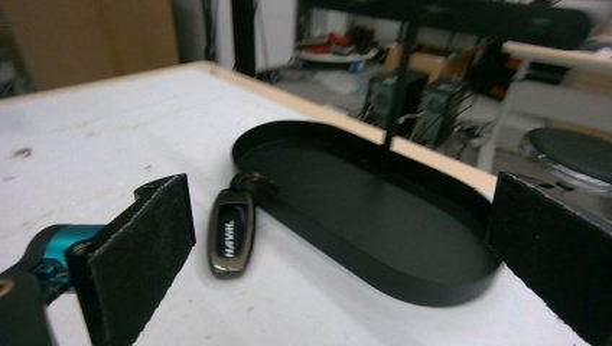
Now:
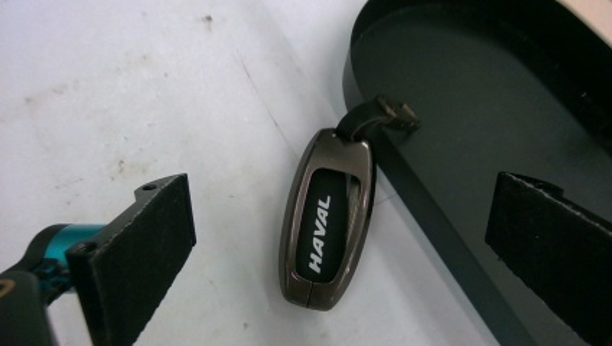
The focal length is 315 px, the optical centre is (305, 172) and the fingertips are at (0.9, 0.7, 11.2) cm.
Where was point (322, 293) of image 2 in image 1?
[235, 263]
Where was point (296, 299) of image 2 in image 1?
[220, 270]
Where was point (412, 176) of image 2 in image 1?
[283, 205]
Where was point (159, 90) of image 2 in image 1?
[119, 202]
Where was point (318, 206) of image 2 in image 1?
[226, 226]
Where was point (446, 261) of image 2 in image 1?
[314, 243]
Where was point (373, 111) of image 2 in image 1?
[245, 174]
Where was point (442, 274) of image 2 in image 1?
[309, 248]
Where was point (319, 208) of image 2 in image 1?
[226, 227]
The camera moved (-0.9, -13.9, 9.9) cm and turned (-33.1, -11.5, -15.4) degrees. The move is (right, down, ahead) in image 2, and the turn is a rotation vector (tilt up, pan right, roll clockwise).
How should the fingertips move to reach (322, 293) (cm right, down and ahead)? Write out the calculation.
Match in image 1: (235, 263)
Lens distortion: small
Corrected for the turn = (235, 263) rotated by (33.1, 11.5, 15.4) degrees = (303, 64)
Shift in y = 64 - 293 = -229 px
Pixels from centre = 64 - 172 = -108 px
Depth = (focal length × move down - pixels from centre × move ahead) / shift = (315 × (-13.9) - (-108) × 9.9) / (-229) = (-4378.5 - (-1069.2)) / (-229) = -3309.3 / (-229) = 14.5 cm
Right of the camera = (x - centre x) × depth / focal length = (322 - 305) × 14.5 / 315 = 0.8 cm
Down from the camera = (y - centre y) × depth / focal length = (293 - 172) × 14.5 / 315 = 5.6 cm
From the fingertips = (right, down, depth) - fingertips = (0.8, 5.6, 14.5) - (0.9, 0.7, 11.2) = (-0.1, 4.9, 3.3) cm
Between the fingers? no
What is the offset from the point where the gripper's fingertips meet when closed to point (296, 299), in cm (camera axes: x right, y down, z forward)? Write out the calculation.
Match in image 1: (220, 270)
Lens distortion: small
Corrected for the turn = (220, 270) rotated by (33.1, 11.5, 15.4) degrees = (288, 67)
Shift in y = 67 - 299 = -232 px
Pixels from centre = 67 - 172 = -105 px
Depth = (focal length × move down - pixels from centre × move ahead) / shift = (315 × (-13.9) - (-105) × 9.9) / (-232) = (-4378.5 - (-1039.5)) / (-232) = -3339 / (-232) = 14.4 cm
Right of the camera = (x - centre x) × depth / focal length = (296 - 305) × 14.4 / 315 = -0.4 cm
Down from the camera = (y - centre y) × depth / focal length = (299 - 172) × 14.4 / 315 = 5.8 cm
From the fingertips = (right, down, depth) - fingertips = (-0.4, 5.8, 14.4) - (0.9, 0.7, 11.2) = (-1.3, 5.1, 3.2) cm
Between the fingers? no
